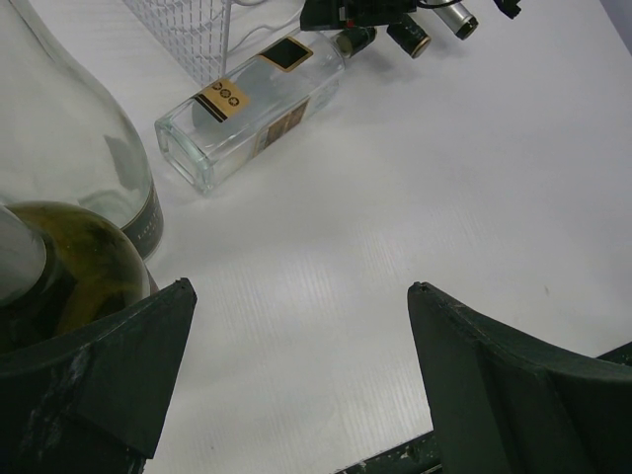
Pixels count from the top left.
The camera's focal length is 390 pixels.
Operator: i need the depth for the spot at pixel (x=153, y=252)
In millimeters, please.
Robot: The camera is 335 mm from the spot at pixel (x=153, y=252).
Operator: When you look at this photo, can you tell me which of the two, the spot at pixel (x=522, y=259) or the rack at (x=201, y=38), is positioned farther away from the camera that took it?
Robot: The spot at pixel (x=522, y=259) is further.
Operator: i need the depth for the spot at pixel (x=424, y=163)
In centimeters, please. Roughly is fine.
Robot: It's about 46 cm away.
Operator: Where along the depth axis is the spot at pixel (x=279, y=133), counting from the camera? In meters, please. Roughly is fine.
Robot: It's 0.40 m away.
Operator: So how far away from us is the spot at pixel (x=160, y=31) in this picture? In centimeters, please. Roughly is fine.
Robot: The spot at pixel (x=160, y=31) sits about 40 cm away.
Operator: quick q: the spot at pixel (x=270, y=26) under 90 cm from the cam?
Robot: Yes.
